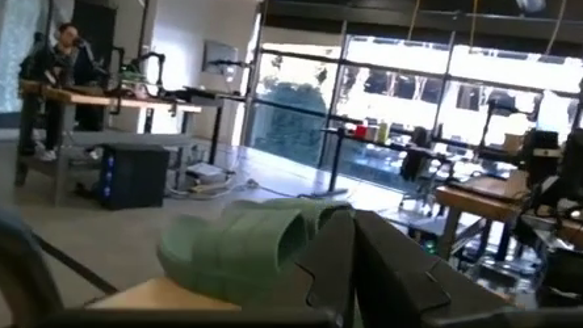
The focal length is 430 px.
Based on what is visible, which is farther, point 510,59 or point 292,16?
point 292,16

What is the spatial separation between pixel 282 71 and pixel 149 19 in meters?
1.835

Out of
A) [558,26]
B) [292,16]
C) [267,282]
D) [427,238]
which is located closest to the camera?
[267,282]

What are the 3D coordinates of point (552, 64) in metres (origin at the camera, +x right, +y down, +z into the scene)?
(2.765, -1.050, 4.293)

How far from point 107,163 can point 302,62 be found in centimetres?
300.8

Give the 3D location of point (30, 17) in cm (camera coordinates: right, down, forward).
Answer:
(-267.9, -151.0, 448.8)

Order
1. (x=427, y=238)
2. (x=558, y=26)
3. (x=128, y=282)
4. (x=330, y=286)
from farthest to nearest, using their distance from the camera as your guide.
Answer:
1. (x=558, y=26)
2. (x=427, y=238)
3. (x=128, y=282)
4. (x=330, y=286)

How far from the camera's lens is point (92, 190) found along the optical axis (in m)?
3.830

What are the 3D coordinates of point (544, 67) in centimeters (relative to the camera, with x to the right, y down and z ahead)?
(269.9, -102.9, 432.9)

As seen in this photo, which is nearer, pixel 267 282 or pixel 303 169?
pixel 267 282

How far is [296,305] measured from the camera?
0.199 ft

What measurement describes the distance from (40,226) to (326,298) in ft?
11.269

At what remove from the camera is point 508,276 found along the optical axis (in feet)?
10.080

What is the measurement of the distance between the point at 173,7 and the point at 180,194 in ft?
7.507

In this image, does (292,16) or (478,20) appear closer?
(478,20)

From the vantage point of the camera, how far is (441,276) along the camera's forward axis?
68mm

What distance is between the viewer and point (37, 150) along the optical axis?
375.9 centimetres

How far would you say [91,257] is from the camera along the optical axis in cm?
270.2

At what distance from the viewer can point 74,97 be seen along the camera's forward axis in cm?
328.5

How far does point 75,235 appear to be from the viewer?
296.2cm

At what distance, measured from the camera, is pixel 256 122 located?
607.1 centimetres

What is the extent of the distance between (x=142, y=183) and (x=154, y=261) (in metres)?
1.160

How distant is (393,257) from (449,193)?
7.267 feet
